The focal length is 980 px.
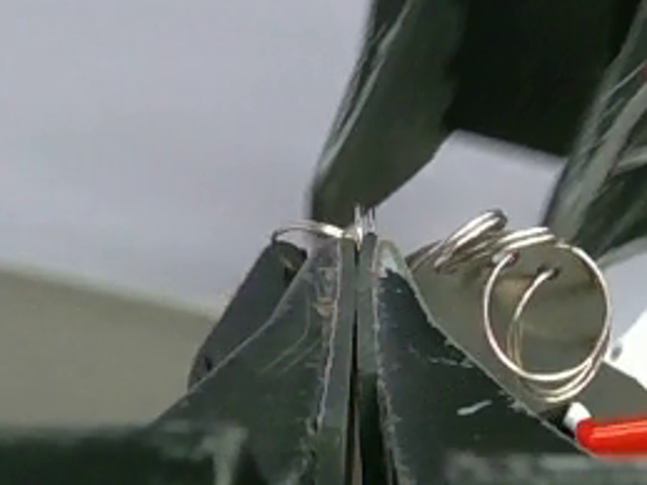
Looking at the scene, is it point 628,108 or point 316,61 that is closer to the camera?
point 628,108

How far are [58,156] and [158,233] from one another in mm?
107

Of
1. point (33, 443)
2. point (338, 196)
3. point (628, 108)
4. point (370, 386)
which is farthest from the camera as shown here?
point (338, 196)

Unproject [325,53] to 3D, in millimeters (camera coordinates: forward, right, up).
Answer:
(757, 2, 148)

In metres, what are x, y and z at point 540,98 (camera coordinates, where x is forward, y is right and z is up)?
(0.258, 0.058, 0.039)

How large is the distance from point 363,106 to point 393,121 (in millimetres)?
17

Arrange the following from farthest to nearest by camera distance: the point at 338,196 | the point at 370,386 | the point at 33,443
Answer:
the point at 338,196, the point at 370,386, the point at 33,443

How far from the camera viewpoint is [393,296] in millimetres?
118

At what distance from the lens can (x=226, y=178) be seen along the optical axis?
81.7 centimetres

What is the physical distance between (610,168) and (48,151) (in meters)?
0.678

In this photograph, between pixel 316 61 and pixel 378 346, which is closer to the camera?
pixel 378 346

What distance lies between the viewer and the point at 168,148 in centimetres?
80.5

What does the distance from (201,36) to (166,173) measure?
4.96 inches

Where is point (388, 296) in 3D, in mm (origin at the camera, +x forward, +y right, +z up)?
(118, 8, -6)

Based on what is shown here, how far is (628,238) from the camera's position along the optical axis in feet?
0.730

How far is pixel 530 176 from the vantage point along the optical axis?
2.676 feet

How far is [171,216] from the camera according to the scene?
83.8cm

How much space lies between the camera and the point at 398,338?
0.104m

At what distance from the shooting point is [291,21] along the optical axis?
74.4 cm

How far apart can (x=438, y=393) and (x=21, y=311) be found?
2.339ft

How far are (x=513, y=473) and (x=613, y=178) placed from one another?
18.1 centimetres

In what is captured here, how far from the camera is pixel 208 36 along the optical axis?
2.468 feet

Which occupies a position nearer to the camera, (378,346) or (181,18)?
(378,346)
